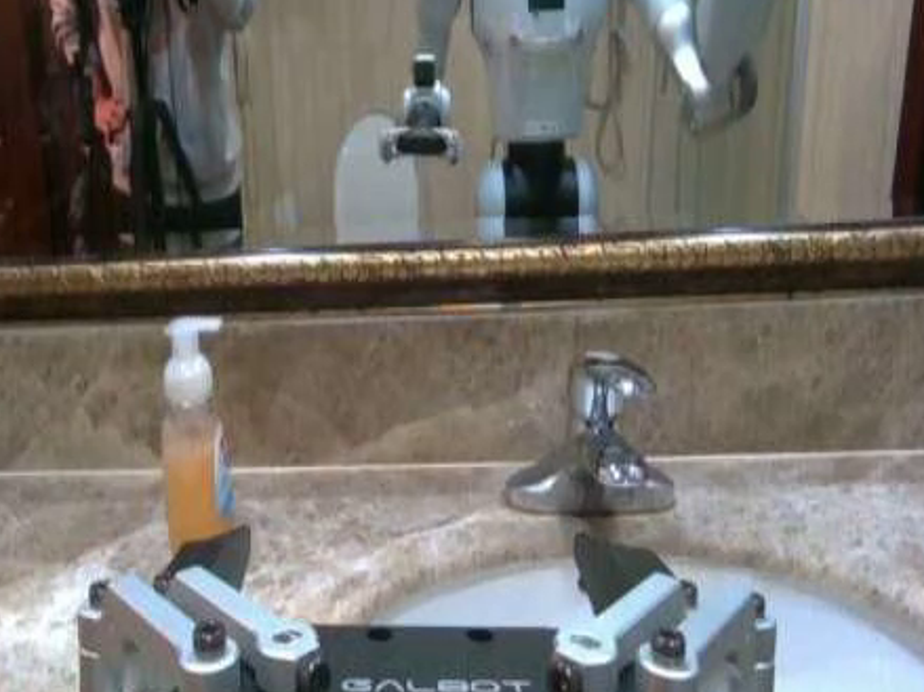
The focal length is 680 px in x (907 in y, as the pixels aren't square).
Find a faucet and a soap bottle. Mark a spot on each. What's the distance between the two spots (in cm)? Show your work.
Faucet: pixel (592, 474), depth: about 48.9 cm
Soap bottle: pixel (198, 493), depth: about 51.0 cm
Difference in the image plane: about 29.0 cm
Depth difference = 51.0 - 48.9 = 2.1 cm
Total distance = sqrt(difference in the image plane^2 + depth difference^2) = sqrt(29.0^2 + 2.1^2) = 29.1 cm
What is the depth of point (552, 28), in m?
1.078
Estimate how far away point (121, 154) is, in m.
1.455
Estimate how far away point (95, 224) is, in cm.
148.6
